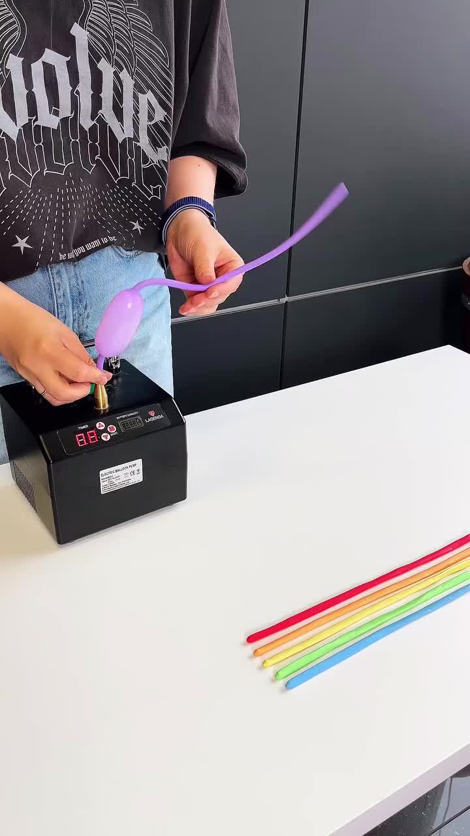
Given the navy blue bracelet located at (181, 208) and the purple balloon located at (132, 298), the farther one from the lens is the navy blue bracelet.
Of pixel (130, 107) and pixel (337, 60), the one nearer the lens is pixel (130, 107).
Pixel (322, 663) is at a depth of 95.1 centimetres.
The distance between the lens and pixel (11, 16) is 108.4 centimetres.
